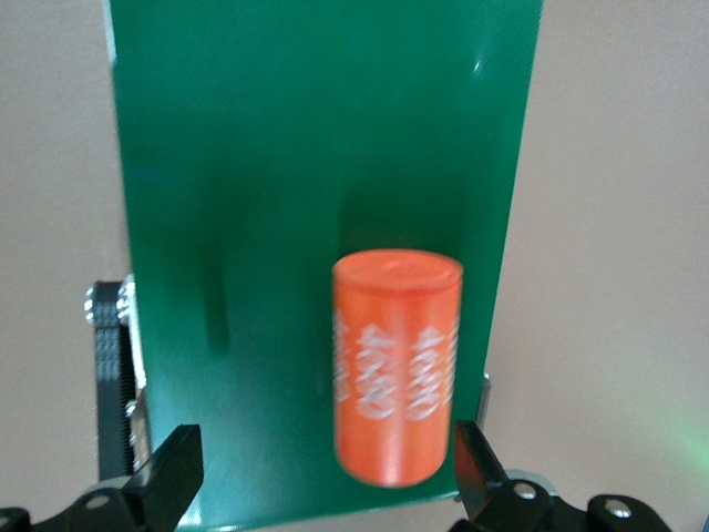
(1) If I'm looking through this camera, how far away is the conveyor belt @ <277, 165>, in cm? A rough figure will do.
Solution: 15
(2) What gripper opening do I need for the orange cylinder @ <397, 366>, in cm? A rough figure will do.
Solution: 4
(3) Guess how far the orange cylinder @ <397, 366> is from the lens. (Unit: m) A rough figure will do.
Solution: 0.15
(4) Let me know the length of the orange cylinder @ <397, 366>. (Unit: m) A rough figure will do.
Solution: 0.09
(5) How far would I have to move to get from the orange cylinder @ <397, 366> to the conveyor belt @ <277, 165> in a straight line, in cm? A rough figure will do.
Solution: 8
